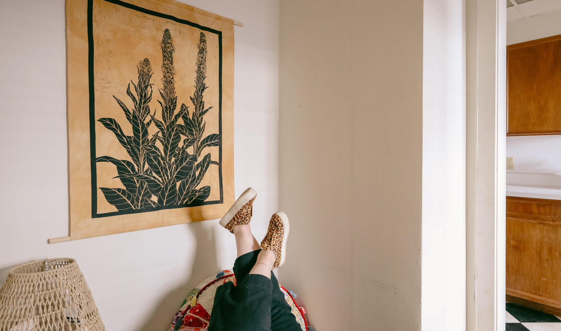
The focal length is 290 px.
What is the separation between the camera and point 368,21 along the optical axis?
1.34 meters

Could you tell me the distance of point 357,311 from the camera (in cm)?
138

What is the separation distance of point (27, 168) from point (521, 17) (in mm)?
1973

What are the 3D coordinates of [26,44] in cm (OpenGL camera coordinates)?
(-87, 42, -101)

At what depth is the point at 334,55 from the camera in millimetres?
1497

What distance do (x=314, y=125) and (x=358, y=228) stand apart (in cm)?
59

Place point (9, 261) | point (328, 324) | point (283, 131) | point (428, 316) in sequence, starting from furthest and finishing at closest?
point (283, 131), point (328, 324), point (428, 316), point (9, 261)

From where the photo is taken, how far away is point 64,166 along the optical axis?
1092 millimetres

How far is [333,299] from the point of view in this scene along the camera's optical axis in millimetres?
1498

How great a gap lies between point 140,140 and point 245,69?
0.70 m

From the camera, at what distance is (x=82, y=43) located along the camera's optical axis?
44.0 inches

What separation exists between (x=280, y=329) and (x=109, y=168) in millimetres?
936

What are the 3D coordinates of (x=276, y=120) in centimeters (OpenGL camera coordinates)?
(-3, 27, -181)

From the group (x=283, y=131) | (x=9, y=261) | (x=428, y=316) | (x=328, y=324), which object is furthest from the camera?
(x=283, y=131)

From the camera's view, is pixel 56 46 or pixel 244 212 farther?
pixel 244 212

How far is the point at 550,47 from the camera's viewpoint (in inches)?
42.8

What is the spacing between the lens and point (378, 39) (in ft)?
4.27

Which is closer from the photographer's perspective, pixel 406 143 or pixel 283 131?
pixel 406 143

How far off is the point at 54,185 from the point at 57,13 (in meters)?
0.62

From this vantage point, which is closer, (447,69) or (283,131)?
(447,69)

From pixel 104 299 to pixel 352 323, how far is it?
3.56 ft

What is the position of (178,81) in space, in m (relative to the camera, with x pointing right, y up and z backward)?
(-0.47, 0.39, -1.37)

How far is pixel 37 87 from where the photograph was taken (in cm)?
103
